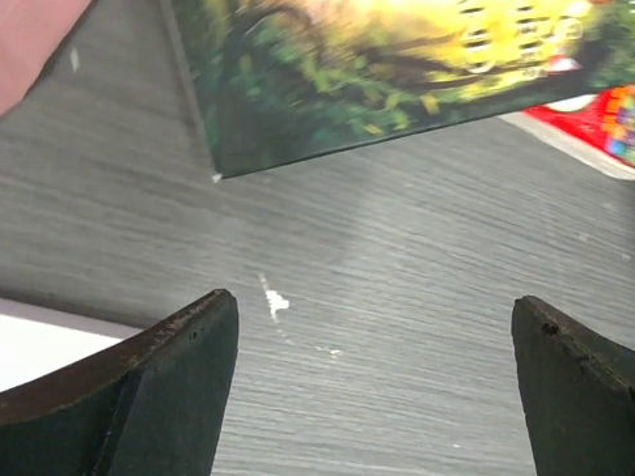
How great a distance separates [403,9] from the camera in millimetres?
211

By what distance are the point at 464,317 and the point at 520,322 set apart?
0.149m

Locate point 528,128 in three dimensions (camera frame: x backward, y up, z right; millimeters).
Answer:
(-265, 53, 102)

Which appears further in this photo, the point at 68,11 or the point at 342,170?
the point at 342,170

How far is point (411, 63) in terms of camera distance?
215mm

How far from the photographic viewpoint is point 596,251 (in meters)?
0.295

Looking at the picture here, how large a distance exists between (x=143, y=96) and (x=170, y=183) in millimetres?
35

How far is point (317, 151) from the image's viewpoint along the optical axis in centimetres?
21.0

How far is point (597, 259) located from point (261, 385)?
190 mm

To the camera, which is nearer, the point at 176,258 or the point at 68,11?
the point at 68,11

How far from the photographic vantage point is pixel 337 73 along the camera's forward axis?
0.208m

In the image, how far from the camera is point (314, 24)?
0.203m

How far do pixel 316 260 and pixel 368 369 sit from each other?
0.061 meters

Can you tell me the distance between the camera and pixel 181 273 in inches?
9.48

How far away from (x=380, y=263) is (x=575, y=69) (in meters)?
0.122

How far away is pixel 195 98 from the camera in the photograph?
199 millimetres

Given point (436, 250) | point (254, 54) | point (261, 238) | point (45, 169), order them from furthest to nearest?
point (436, 250) > point (261, 238) > point (45, 169) > point (254, 54)

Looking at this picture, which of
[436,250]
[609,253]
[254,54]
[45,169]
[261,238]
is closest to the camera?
[254,54]

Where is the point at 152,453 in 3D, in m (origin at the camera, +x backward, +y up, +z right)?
(-0.099, -0.037, -0.028)

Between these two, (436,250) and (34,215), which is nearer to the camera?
(34,215)

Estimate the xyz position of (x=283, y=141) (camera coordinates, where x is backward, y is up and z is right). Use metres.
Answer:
(-0.207, 0.035, -0.012)

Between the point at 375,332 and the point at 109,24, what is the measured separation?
0.169m

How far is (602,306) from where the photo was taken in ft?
0.993
